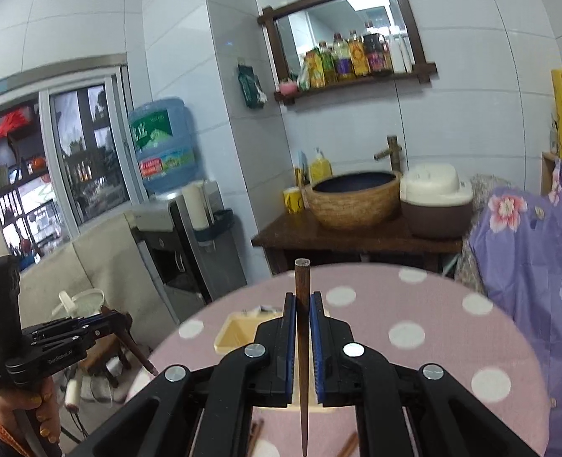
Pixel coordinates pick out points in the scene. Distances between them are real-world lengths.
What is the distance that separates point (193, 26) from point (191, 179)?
705 millimetres

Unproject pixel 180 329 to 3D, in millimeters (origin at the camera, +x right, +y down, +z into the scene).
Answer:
(-259, 252, 582)

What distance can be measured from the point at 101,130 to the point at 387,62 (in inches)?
51.79

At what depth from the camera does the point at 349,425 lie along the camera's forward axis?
0.276 m

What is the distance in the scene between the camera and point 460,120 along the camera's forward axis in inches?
32.59

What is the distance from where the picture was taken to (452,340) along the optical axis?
348 mm

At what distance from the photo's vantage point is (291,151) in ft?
4.281

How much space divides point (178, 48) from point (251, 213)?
85.9 cm

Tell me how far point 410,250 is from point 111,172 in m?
1.313

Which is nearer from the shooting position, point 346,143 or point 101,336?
point 101,336

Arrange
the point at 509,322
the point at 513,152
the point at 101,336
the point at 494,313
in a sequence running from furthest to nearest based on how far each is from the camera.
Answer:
the point at 513,152
the point at 494,313
the point at 509,322
the point at 101,336

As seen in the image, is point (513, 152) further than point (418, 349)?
Yes

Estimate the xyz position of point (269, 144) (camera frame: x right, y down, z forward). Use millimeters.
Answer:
(-56, -393, 1166)

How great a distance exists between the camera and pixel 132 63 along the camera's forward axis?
0.967 metres

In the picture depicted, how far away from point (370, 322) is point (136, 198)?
3.777 feet

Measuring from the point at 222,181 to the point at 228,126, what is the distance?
24.4 cm

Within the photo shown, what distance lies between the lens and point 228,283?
1167mm

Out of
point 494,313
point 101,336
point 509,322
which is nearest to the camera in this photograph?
point 101,336

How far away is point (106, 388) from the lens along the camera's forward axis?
519mm

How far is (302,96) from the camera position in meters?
1.144

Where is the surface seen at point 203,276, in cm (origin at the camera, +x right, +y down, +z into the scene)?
(-32.7, 19.9, 104.0)

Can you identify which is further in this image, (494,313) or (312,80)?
(312,80)

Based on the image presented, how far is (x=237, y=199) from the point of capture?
42.78 inches
